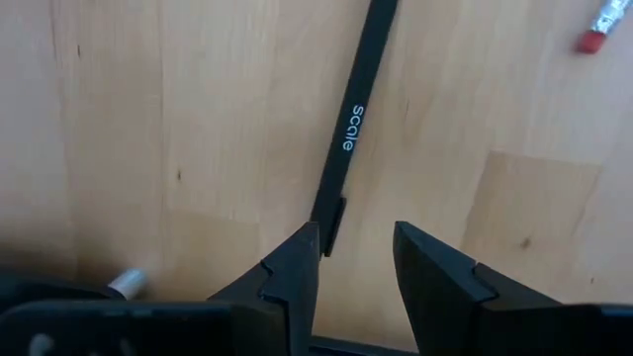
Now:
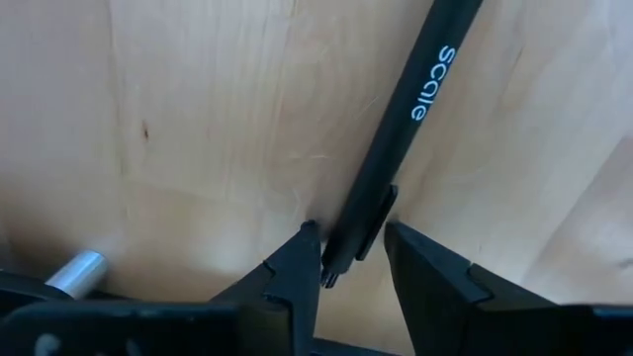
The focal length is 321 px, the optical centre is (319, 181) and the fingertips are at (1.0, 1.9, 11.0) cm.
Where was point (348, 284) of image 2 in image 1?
[326, 282]
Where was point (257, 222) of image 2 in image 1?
[256, 236]
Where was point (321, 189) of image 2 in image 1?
[298, 205]
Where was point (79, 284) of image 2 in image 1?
[124, 293]
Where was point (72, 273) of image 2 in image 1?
[119, 285]
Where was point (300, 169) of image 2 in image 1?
[283, 191]
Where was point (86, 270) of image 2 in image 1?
[129, 284]
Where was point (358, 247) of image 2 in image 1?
[324, 245]
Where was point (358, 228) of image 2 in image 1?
[324, 231]
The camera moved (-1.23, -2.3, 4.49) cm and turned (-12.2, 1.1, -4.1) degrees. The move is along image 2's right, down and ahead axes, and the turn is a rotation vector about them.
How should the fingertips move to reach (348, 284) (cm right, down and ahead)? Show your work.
In image 1: (326, 282)
Lens distortion: small
Without the rotation = (326, 282) rotated by (12.2, -1.1, 4.1) degrees = (315, 211)
Disparity in y = 211 − 284 = -73 px
Pixels from centre = 211 − 181 = 30 px
Depth = (focal length × move down − pixels from centre × move ahead) / disparity = (321 × (-2.3) − 30 × 4.49) / (-73) = (-738.3 − 134.7) / (-73) = -873 / (-73) = 12.0 cm
Right of the camera = (x − centre x) × depth / focal length = (348 − 319) × 12.0 / 321 = 1.1 cm
Down from the camera = (y − centre y) × depth / focal length = (284 − 181) × 12.0 / 321 = 3.9 cm
From the fingertips = (right, down, depth) − fingertips = (1.1, 3.9, 12.0) − (1.0, 1.9, 11.0) = (0.1, 2.0, 1.0) cm
Between the fingers? no
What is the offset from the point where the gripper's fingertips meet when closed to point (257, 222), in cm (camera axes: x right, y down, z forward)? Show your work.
In image 1: (256, 236)
Lens distortion: small
Without the rotation = (256, 236) rotated by (12.2, -1.1, 4.1) degrees = (249, 162)
Disparity in y = 162 − 222 = -60 px
Pixels from centre = 162 − 181 = -19 px
Depth = (focal length × move down − pixels from centre × move ahead) / disparity = (321 × (-2.3) − (-19) × 4.49) / (-60) = (-738.3 − (-85.31)) / (-60) = -652.99 / (-60) = 10.9 cm
Right of the camera = (x − centre x) × depth / focal length = (257 − 319) × 10.9 / 321 = -2.1 cm
Down from the camera = (y − centre y) × depth / focal length = (222 − 181) × 10.9 / 321 = 1.4 cm
From the fingertips = (right, down, depth) − fingertips = (-2.1, 1.4, 10.9) − (1.0, 1.9, 11.0) = (-3.1, -0.5, -0.1) cm
Between the fingers? maybe
